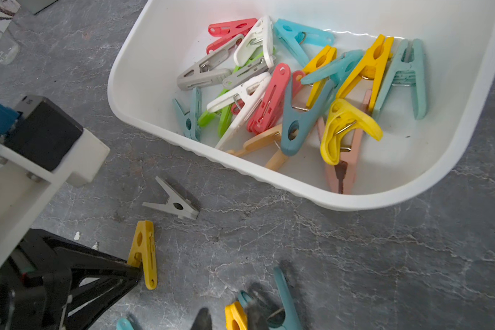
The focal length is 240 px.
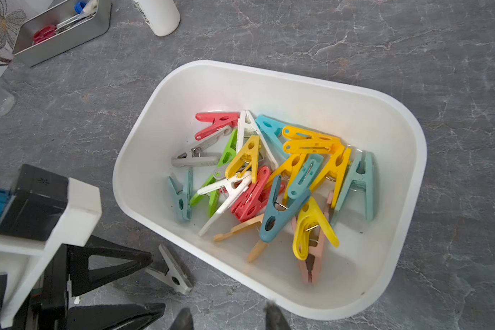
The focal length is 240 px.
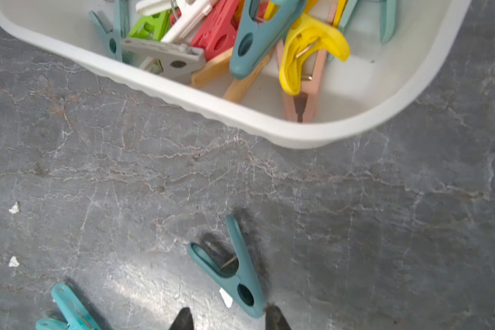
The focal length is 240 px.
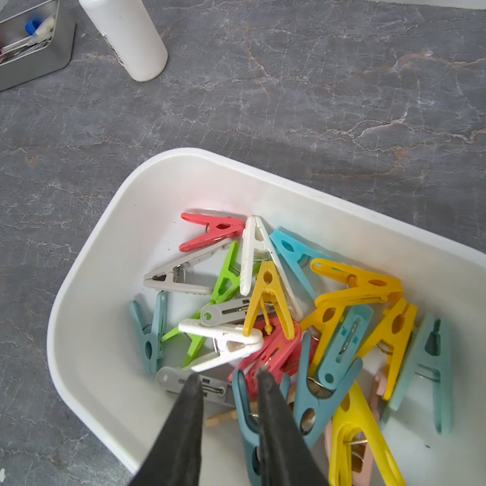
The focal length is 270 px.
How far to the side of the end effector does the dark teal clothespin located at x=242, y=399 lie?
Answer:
Right 10 mm.
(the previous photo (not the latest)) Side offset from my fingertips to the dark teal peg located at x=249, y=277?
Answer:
Right 14 mm.
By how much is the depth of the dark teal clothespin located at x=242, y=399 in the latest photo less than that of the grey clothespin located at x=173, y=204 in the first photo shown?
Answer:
49 mm.
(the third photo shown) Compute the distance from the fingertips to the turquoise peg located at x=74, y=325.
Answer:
Around 133 mm.
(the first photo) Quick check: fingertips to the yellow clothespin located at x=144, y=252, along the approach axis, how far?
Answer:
Around 101 mm.
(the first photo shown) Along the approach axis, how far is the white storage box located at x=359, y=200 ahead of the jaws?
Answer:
Around 35 mm.
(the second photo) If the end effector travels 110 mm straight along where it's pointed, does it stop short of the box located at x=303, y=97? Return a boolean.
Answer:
True
